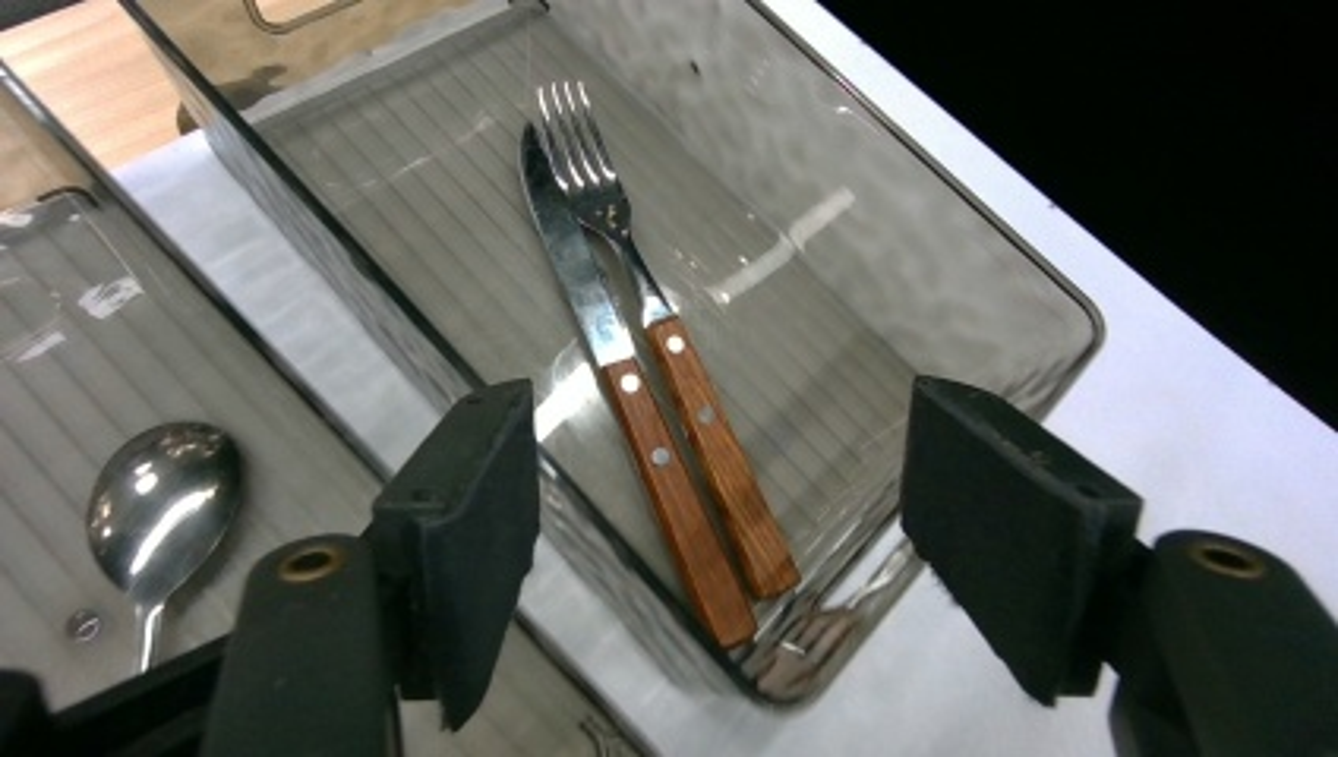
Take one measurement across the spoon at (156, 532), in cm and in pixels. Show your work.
Real size ≈ 3.5 cm
Edge pixels: (94, 496), (203, 559)
Apparent size = √((203 − 94)² + (559 − 496)²) = 126 px
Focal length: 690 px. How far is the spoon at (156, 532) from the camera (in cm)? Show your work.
Distance from the camera = focal length × real size / apparent size = 690 × 3.5 / 126 = 19.2 cm
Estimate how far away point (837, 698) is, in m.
0.219
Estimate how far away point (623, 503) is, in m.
0.227
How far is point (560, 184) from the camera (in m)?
0.267
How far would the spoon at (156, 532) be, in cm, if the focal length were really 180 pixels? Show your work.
Distance from the camera = focal length × real size / apparent size = 180 × 3.5 / 126 = 5.0 cm
